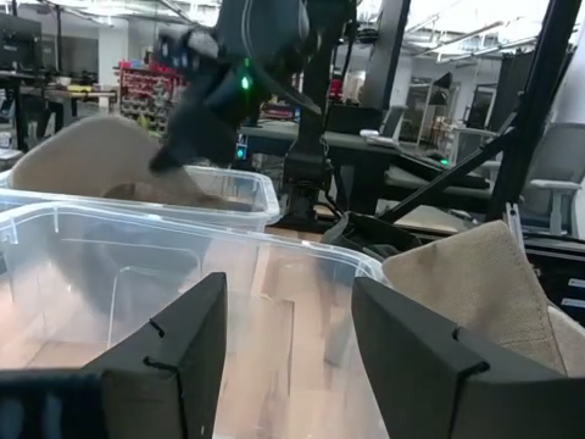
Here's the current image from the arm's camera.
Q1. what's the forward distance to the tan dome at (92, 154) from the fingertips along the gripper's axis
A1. About 30.5cm.

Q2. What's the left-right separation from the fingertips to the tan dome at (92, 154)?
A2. Left 18.2cm.

